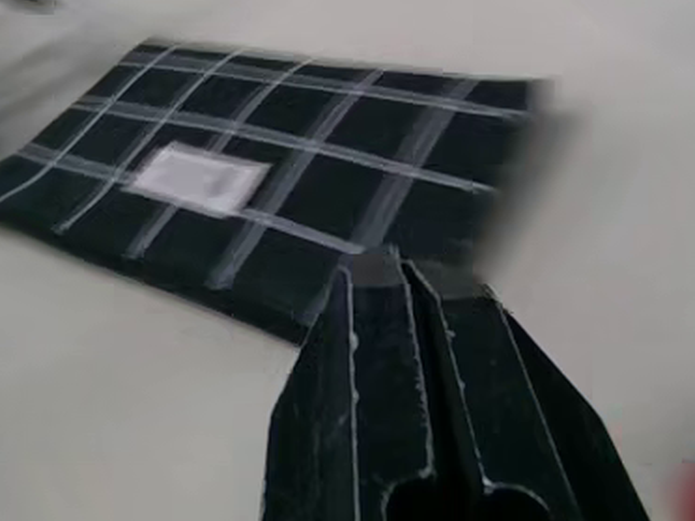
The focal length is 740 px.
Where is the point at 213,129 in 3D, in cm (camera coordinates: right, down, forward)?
(-5.4, -5.3, 29.4)

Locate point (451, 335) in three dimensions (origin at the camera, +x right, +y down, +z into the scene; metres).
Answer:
(0.010, 0.007, 0.072)

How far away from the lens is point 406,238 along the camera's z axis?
0.230m

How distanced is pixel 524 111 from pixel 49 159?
20.0 cm

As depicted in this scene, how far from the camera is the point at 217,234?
255 millimetres

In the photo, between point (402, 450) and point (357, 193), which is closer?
point (402, 450)

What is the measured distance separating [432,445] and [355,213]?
0.182 meters

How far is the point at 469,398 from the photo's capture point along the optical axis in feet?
0.215

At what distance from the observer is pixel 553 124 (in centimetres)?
26.0

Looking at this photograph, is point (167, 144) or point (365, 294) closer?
point (365, 294)

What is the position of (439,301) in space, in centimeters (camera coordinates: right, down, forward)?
(0.9, 0.4, 7.6)

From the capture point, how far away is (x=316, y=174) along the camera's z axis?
25.9 centimetres

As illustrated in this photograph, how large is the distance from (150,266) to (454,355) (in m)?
0.203

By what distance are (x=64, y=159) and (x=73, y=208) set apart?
35 mm

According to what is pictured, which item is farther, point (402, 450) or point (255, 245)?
point (255, 245)

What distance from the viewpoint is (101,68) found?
0.365m

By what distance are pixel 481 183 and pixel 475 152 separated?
0.015 meters

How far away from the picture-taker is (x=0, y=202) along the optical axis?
30.4cm

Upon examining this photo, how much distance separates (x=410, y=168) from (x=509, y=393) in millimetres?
186

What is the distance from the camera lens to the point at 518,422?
65mm

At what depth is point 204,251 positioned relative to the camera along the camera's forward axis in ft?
0.825
